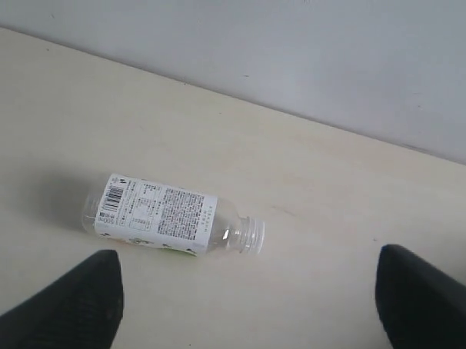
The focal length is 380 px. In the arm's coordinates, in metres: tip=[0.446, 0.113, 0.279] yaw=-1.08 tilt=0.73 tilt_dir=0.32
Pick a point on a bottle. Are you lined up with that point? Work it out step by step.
Bottle: pixel (169, 217)
Where the gripper would land if lowered vertically: (196, 301)
Gap right in the picture: about -0.034 m
Gap up in the picture: about 0.076 m
Picture right, in the arm's axes = (cos(yaw), sin(yaw)) = (cos(-1.08), sin(-1.08)) = (0.471, -0.882)
Picture up, in the arm's axes = (-sin(yaw), cos(yaw)) = (0.882, 0.471)
Move = gap right * picture right + gap up * picture up = -0.034 * (0.471, -0.882) + 0.076 * (0.882, 0.471) = (0.051, 0.066) m
New position = tip + move = (0.446, 0.113) + (0.051, 0.066) = (0.497, 0.179) m
Distance to move = sqrt(0.051^2 + 0.066^2) = 0.083 m
Lined up (within 0.02 m)? 0.083 >= 0.02, so no
